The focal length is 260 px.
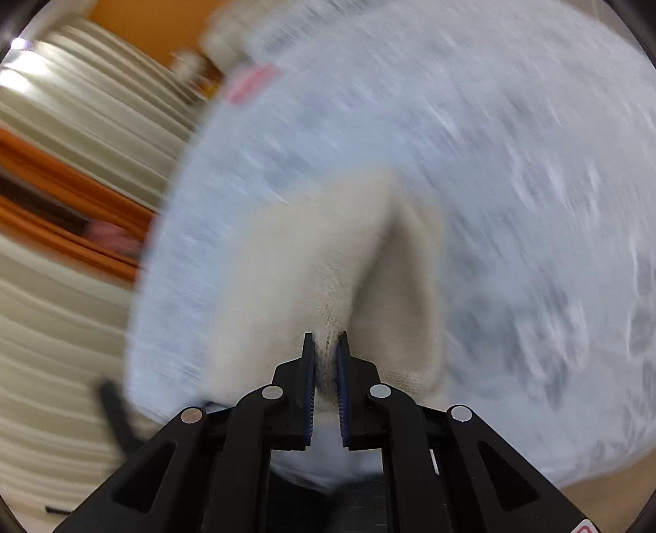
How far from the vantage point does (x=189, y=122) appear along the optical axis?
1.695 metres

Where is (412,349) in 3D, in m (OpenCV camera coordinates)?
(0.063, 0.062, 0.183)

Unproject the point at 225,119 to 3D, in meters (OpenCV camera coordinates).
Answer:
(-0.394, -0.574, 0.854)

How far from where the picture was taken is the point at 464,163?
0.812ft

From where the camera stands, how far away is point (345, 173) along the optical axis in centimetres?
34.4

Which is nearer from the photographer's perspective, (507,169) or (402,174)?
(507,169)

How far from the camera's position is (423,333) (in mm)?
189

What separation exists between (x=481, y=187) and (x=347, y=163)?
0.187m

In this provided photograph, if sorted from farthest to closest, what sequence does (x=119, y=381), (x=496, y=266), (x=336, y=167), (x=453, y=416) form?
(x=119, y=381) > (x=336, y=167) > (x=496, y=266) > (x=453, y=416)

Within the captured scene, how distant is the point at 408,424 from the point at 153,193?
71.43 inches

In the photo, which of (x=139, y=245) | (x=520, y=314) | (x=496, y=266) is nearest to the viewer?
(x=520, y=314)

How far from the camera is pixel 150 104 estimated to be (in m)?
1.371

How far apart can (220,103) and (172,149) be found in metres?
0.680

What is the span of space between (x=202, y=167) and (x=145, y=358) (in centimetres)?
60.0

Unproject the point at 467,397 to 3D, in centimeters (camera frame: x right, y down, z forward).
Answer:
(11.2, 10.3, 17.0)

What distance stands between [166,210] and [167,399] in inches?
26.55

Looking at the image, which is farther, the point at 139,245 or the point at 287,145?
the point at 139,245

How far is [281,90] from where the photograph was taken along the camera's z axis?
2.117 feet

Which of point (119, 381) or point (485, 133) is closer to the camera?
point (485, 133)

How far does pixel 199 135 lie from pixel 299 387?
4.151ft

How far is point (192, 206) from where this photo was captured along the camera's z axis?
0.645 meters

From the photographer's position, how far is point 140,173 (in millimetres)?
1298

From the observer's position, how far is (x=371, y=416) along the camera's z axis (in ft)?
0.252
